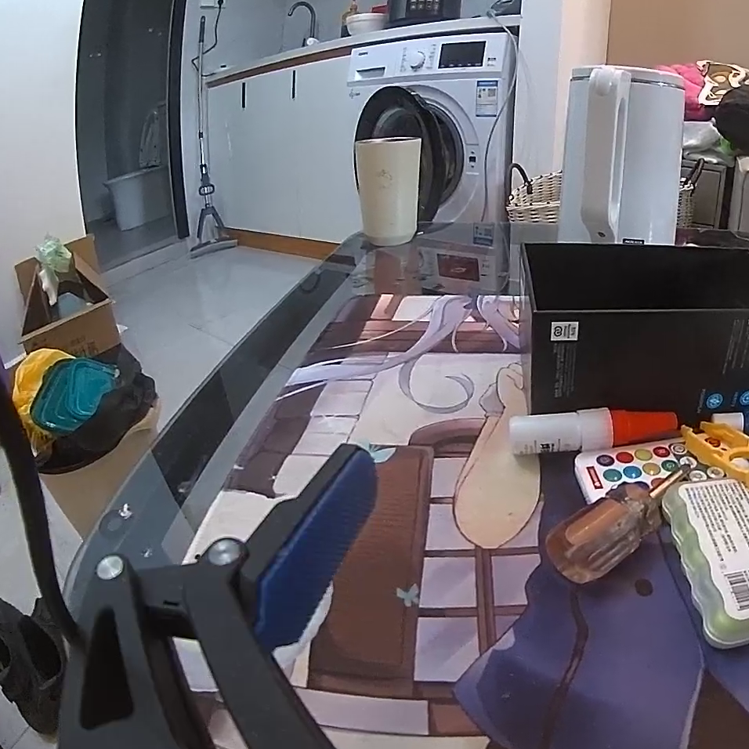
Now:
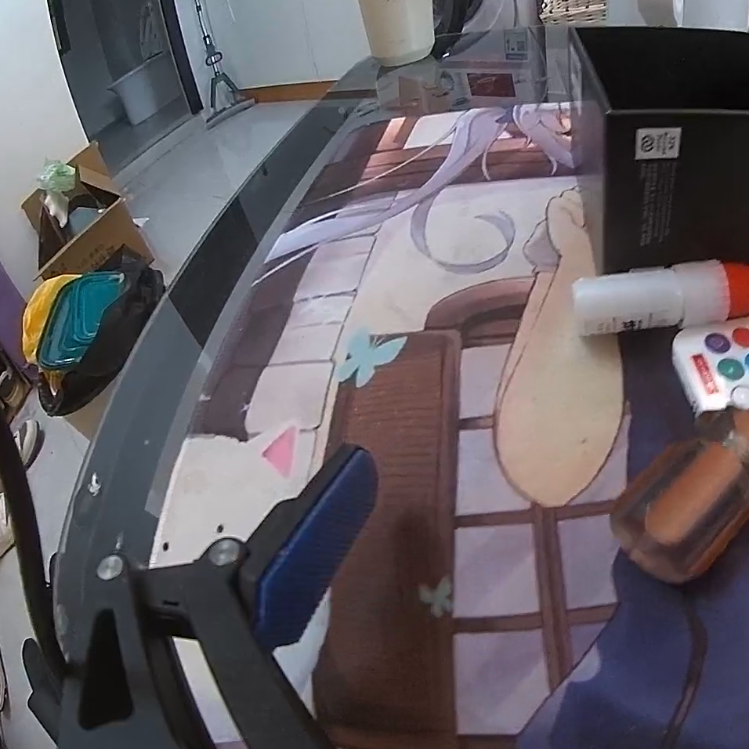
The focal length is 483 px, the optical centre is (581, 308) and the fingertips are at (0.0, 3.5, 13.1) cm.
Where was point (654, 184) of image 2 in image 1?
[563, 357]
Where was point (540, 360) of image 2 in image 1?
[486, 467]
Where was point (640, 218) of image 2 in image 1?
[554, 379]
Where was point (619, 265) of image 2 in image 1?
[541, 410]
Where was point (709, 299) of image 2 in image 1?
[599, 432]
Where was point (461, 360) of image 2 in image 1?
[433, 464]
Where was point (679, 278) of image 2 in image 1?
[580, 418]
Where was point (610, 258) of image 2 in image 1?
[535, 405]
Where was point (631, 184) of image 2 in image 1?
[548, 357]
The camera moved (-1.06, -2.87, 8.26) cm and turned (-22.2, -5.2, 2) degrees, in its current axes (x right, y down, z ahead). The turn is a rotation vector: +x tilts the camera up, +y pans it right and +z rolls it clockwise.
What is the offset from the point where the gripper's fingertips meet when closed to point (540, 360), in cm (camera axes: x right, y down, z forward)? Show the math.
Match in image 1: (486, 467)
Lens distortion: too large to triangulate
Estimated depth: about 15.7 cm
Right of the camera = (x - centre x) * depth / focal length = (540 - 581) * 15.7 / 483 = -1.3 cm
Down from the camera = (y - centre y) * depth / focal length = (360 - 308) * 15.7 / 483 = 1.7 cm
Offset = (right, down, depth) - fingertips = (-1.3, 1.7, 15.7) - (0.0, 3.5, 13.1) = (-1.3, -1.8, 2.6) cm
If I closed now, would that point be between the fingertips? no
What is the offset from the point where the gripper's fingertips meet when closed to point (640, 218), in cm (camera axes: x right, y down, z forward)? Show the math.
Match in image 1: (554, 379)
Lens distortion: small
Corrected for the turn = (554, 379) rotated by (22.2, 5.2, -2) degrees = (598, 189)
Parallax in x = 598 - 640 = -42 px
Pixels from centre = 598 - 581 = 17 px
Depth = (focal length * move right - pixels from centre * move ahead) / parallax = (483 * (-1.06) - 17 * 8.26) / (-42) = (-511.98 - 140.42) / (-42) = -652.4 / (-42) = 15.5 cm
Right of the camera = (x - centre x) * depth / focal length = (640 - 581) * 15.5 / 483 = 1.9 cm
Down from the camera = (y - centre y) * depth / focal length = (218 - 308) * 15.5 / 483 = -2.9 cm
Offset = (right, down, depth) - fingertips = (1.9, -2.9, 15.5) - (0.0, 3.5, 13.1) = (1.9, -6.4, 2.4) cm
If I closed now, would that point be between the fingertips? no
